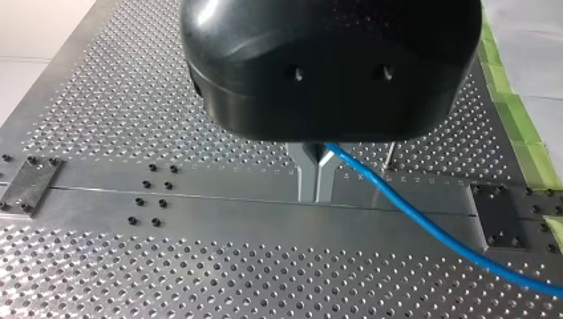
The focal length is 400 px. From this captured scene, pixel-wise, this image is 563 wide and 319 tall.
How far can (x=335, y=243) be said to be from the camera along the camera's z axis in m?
0.503

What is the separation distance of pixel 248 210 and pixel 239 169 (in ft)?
0.241

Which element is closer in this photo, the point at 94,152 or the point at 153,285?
the point at 153,285

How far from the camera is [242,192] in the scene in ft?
1.812

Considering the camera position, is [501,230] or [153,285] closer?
[153,285]

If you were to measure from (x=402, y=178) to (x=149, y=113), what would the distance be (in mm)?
408

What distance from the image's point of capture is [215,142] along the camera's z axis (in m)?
0.612

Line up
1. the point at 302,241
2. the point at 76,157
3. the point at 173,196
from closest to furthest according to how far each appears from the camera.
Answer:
the point at 302,241 → the point at 173,196 → the point at 76,157

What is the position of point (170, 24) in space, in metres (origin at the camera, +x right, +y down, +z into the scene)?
(-0.236, -0.301, 0.827)

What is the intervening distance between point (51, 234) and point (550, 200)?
0.656 metres

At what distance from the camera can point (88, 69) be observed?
72.1 cm

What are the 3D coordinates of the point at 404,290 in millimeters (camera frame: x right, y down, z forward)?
(136, 136, 465)

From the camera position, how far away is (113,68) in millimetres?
726

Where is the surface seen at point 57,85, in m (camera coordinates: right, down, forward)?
(-0.389, -0.147, 0.691)

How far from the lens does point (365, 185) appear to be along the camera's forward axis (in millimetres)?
564

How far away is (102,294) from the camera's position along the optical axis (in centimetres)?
45.5

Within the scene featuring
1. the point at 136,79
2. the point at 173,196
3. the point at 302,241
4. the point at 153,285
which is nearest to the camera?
the point at 153,285

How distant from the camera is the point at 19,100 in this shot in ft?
2.318

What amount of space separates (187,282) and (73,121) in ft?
1.135

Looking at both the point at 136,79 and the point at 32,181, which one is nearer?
the point at 32,181

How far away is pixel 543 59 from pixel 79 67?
87.8cm

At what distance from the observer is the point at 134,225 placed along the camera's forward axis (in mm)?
513

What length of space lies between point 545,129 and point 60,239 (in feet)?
2.371
